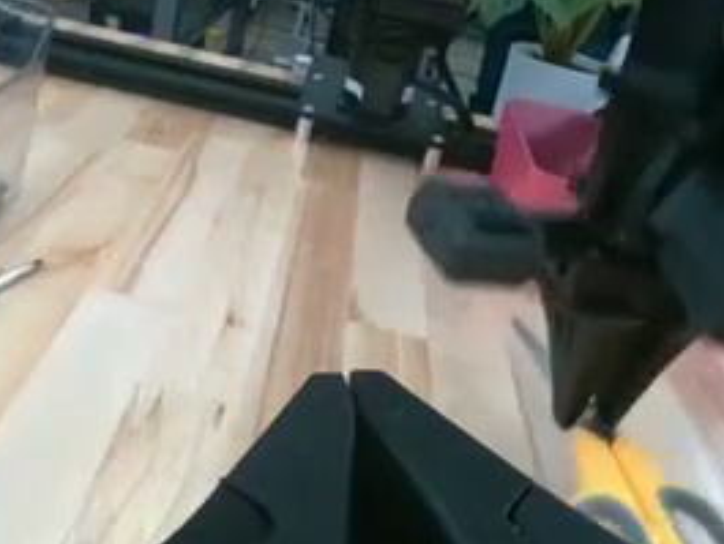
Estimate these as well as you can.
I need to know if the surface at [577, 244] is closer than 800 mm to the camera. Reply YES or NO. YES
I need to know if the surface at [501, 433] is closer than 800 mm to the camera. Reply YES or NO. YES
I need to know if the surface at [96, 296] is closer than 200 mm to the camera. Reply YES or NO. NO
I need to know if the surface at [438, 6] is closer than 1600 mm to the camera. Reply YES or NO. YES
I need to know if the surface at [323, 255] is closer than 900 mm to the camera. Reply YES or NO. YES
